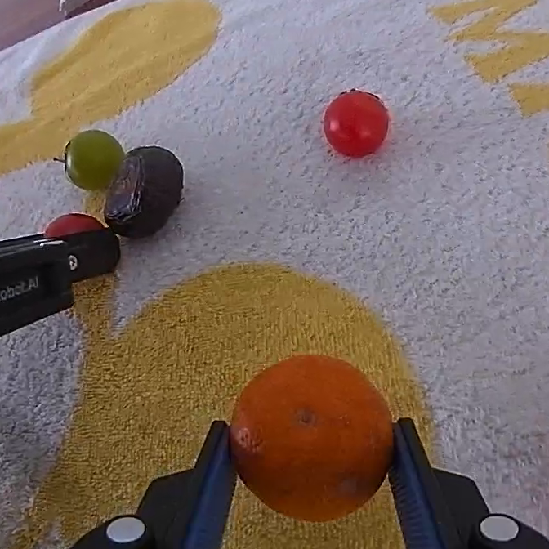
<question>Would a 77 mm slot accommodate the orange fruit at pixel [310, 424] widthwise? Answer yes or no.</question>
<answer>yes</answer>
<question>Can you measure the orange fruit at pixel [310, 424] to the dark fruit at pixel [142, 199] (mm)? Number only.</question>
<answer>127</answer>
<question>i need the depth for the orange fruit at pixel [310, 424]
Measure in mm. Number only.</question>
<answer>102</answer>
